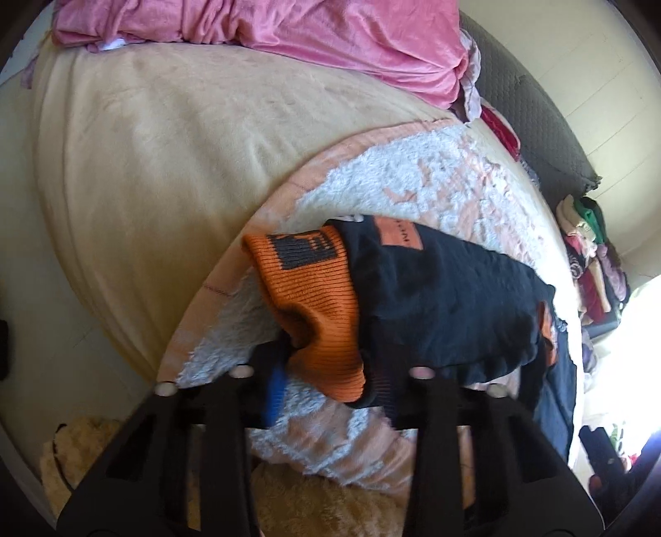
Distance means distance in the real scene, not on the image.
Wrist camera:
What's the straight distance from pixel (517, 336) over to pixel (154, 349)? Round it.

Around 0.28 metres.

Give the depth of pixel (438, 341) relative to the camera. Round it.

Around 0.15 metres.

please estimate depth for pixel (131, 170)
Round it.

Around 0.11 metres.

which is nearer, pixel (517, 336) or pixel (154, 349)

Pixel (154, 349).

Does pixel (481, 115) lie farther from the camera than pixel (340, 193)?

Yes.

